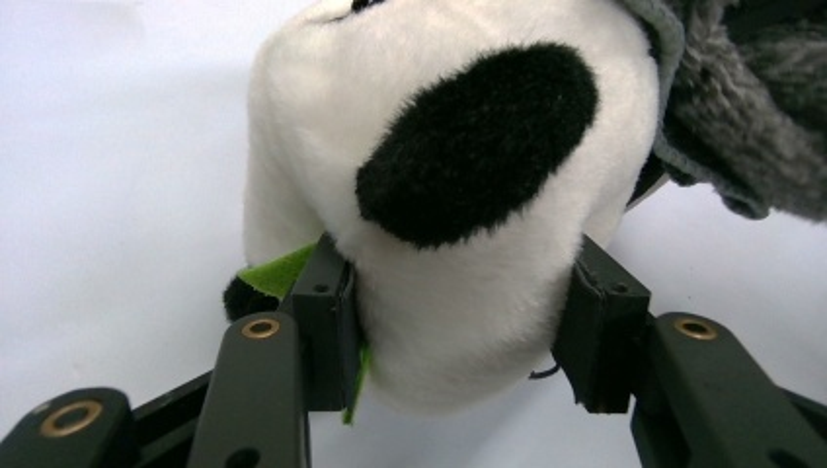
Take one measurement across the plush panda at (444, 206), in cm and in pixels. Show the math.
Physical size ≈ 9.5 cm
Edge pixels: (246, 206), (625, 206)
Apparent size = 625 - 246 = 379 px
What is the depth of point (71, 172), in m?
0.175
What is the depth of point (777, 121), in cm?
11.0
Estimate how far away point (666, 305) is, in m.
0.241
